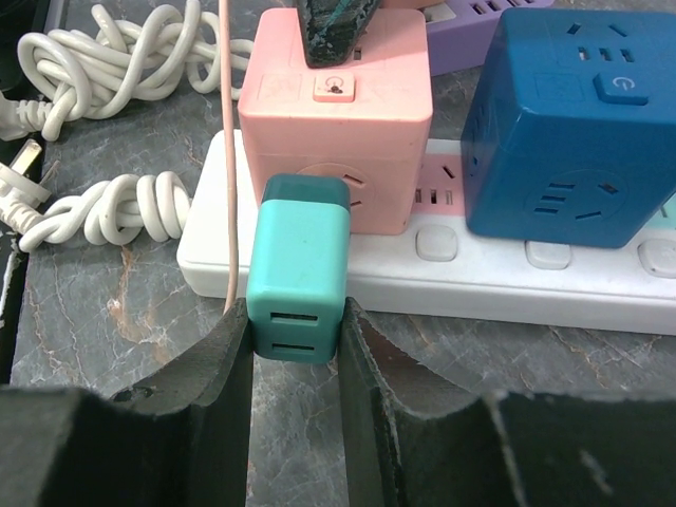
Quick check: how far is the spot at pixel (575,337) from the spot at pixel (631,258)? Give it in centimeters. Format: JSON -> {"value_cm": 3.8}
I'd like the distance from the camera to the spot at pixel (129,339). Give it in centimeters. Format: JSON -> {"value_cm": 18.9}
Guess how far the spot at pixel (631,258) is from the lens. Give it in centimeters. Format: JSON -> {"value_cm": 17.9}
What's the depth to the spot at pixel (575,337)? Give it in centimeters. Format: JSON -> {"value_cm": 19.4}
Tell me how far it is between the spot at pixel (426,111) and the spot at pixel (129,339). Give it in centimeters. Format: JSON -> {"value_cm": 14.9}
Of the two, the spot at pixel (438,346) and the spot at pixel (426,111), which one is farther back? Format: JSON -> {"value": "spot at pixel (438,346)"}
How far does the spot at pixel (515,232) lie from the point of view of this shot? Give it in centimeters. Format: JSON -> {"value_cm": 17.5}
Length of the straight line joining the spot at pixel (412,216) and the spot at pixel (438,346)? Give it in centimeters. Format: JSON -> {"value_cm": 5.5}
